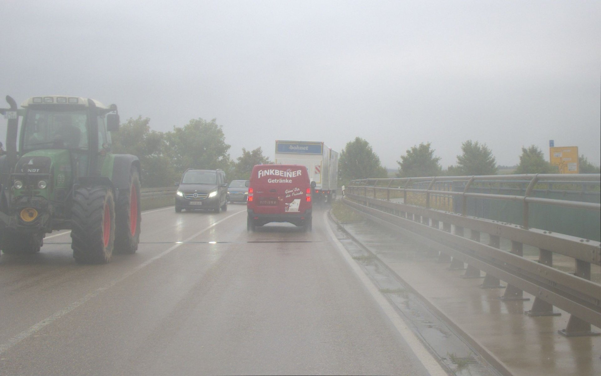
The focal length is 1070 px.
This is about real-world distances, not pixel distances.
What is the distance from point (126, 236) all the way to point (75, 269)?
9.29ft

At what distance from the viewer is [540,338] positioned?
9319 mm

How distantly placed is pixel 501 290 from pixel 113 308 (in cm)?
463

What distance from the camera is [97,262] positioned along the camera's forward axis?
18162 mm

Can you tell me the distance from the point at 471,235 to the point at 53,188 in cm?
741

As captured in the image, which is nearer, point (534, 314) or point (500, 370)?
point (500, 370)

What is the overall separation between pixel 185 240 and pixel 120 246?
5.57m

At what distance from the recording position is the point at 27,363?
8.37m

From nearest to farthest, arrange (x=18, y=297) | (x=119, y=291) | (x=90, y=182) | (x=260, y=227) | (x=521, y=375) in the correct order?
(x=521, y=375), (x=18, y=297), (x=119, y=291), (x=90, y=182), (x=260, y=227)

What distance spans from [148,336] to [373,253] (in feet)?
33.2

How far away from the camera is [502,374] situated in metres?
8.05

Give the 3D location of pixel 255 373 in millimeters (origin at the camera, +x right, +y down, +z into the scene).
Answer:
(-323, 1407, 8037)

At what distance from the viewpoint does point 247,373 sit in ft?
26.2

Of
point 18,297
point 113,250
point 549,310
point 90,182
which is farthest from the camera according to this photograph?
point 90,182

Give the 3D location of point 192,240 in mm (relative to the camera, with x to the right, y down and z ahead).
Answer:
(-2387, 1262, 24255)

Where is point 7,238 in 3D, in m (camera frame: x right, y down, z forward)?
(-5.07, 0.94, 18.66)

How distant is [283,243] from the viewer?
29328mm

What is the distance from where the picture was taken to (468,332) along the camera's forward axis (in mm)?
9800

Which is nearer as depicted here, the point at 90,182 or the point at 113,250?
the point at 113,250

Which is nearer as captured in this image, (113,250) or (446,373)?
(446,373)

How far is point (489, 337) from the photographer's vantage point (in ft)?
30.6

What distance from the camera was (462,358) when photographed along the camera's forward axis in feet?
27.6

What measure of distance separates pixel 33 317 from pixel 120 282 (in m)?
3.77
